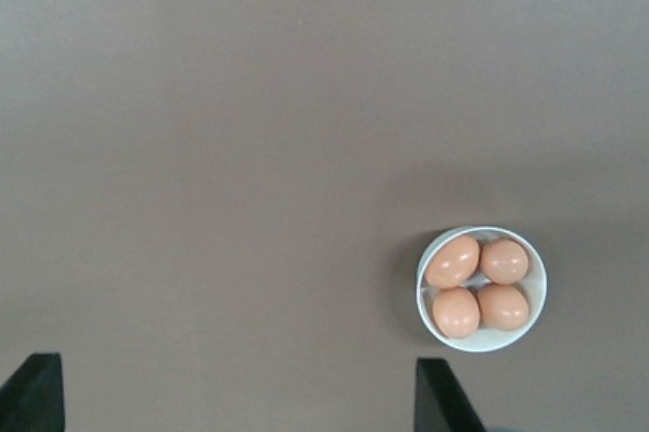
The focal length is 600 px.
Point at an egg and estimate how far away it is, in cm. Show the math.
Position in the image: (454, 262)
Opposite edges: (432, 284), (476, 240)
Size in pixels = sqrt((476 - 432)^2 + (284 - 240)^2) = 62 px
Actual size ≈ 5.6 cm
Depth = focal length * actual size / size in pixels = 600 * 5.6 / 62 = 54.2 cm
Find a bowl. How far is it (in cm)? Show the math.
Position in the image: (488, 339)
Opposite edges: (417, 289), (545, 289)
Size in pixels = 545 - 417 = 128 px
Actual size ≈ 11.5 cm
Depth = focal length * actual size / size in pixels = 600 * 11.5 / 128 = 53.9 cm
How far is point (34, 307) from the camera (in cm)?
57.8
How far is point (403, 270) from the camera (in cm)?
57.9
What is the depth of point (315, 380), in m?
0.595
